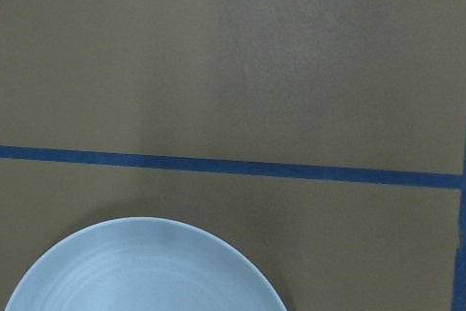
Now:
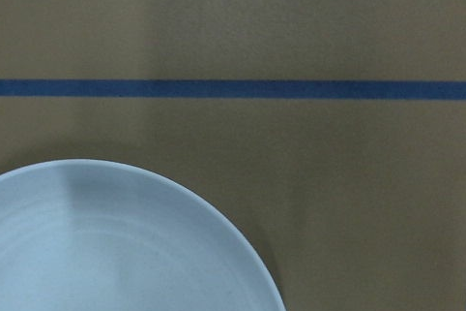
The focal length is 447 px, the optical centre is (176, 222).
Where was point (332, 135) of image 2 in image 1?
[342, 208]
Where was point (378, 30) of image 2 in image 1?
[381, 131]
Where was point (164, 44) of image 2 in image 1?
[217, 133]
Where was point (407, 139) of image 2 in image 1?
[402, 215]
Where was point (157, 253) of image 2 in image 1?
[202, 290]
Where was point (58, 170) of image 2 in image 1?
[134, 223]
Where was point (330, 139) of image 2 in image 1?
[340, 211]
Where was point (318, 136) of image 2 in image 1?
[331, 208]
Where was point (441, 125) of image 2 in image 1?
[429, 206]
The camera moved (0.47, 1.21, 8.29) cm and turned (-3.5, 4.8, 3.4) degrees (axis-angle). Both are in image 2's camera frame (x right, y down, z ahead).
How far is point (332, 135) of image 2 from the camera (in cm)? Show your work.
Same point in image 1: (342, 208)
Lens distortion: small
Without the rotation = (342, 208) rotated by (3.5, -4.8, -3.4) degrees = (299, 173)
Disparity in y = 173 - 135 = 38 px
Pixels from centre = 173 - 222 = -49 px
Depth = (focal length · move down - pixels from centre · move ahead) / disparity = (447 · 1.21 - (-49) · 8.29) / 38 = (540.87 - (-406.21)) / 38 = 947.08 / 38 = 24.9 cm
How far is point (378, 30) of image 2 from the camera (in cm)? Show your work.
Same point in image 1: (381, 131)
Lens distortion: small
Without the rotation = (381, 131) rotated by (3.5, -4.8, -3.4) degrees = (334, 95)
Disparity in y = 95 - 30 = 65 px
Pixels from centre = 95 - 222 = -127 px
Depth = (focal length · move down - pixels from centre · move ahead) / disparity = (447 · 1.21 - (-127) · 8.29) / 65 = (540.87 - (-1052.83)) / 65 = 1593.7 / 65 = 24.5 cm
